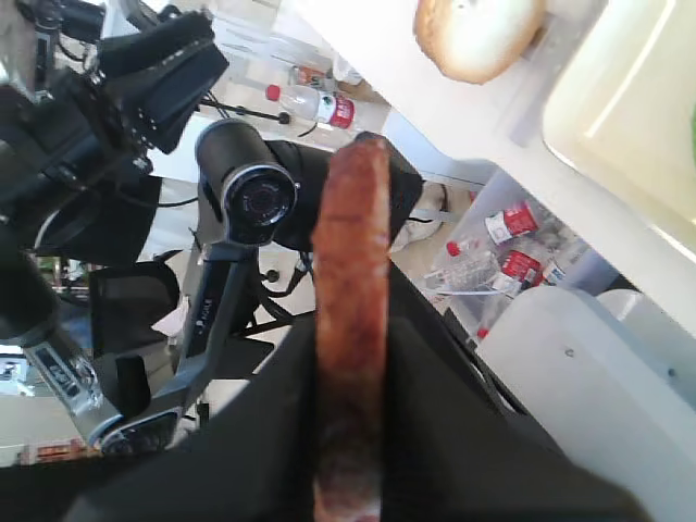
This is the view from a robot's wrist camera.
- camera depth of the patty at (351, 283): 0.091 m
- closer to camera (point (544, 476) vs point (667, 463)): point (544, 476)
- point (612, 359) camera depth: 0.560 m
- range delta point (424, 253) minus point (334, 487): 1.581 m
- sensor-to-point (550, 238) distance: 1.138 m
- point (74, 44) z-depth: 1.380 m
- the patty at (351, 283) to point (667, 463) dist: 0.548 m
